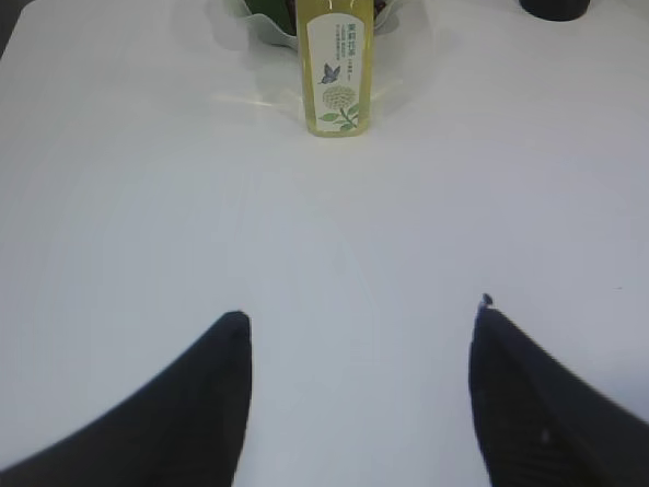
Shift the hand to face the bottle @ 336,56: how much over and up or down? 1.6 cm to the left, 3.0 cm up
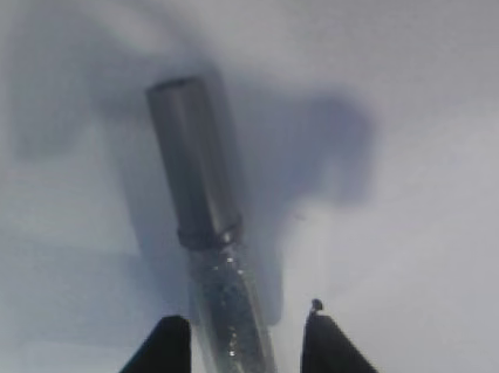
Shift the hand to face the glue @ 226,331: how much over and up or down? 0.5 cm to the left, 0.1 cm up
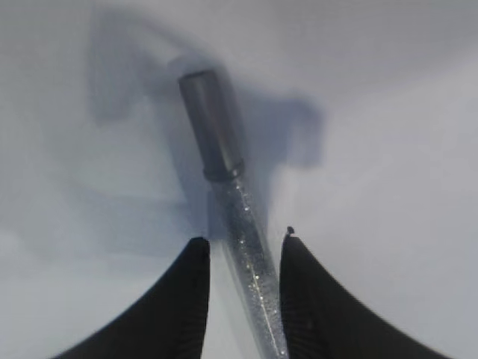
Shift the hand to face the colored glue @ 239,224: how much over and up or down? 0.2 cm to the left, 0.8 cm up
